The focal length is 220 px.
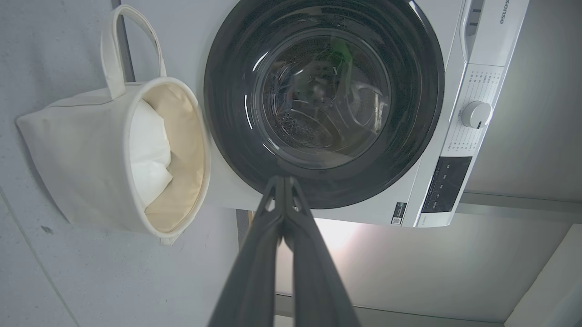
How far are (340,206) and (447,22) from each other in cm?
42.3

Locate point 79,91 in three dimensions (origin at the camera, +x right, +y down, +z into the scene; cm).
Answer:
(-43.6, -14.0, 44.3)

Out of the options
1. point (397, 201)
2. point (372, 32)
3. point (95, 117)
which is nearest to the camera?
point (95, 117)

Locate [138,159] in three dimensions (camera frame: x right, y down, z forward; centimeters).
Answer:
(-33.3, 0.1, 48.7)

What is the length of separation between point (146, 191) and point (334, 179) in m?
0.437

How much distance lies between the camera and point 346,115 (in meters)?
0.503

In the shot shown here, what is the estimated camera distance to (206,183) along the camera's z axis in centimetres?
56.4

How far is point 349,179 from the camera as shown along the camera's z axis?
0.515 meters

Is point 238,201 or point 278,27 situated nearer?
point 278,27

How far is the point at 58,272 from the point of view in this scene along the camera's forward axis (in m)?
0.431

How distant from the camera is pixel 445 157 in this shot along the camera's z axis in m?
0.491

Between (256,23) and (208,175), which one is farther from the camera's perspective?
(208,175)

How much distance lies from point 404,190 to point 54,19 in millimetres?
802

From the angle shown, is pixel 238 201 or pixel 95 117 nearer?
pixel 95 117

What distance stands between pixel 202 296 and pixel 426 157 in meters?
1.198

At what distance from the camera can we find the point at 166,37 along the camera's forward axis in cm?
48.4

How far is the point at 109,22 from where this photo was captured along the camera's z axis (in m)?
0.287

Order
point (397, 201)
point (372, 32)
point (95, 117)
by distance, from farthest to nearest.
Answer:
point (397, 201) > point (372, 32) > point (95, 117)

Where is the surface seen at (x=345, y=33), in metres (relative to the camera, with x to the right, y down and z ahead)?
(0.110, -0.250, 0.439)

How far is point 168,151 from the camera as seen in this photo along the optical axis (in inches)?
22.43

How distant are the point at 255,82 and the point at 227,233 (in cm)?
111.4

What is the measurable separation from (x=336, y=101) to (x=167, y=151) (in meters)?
0.434

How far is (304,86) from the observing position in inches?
19.96
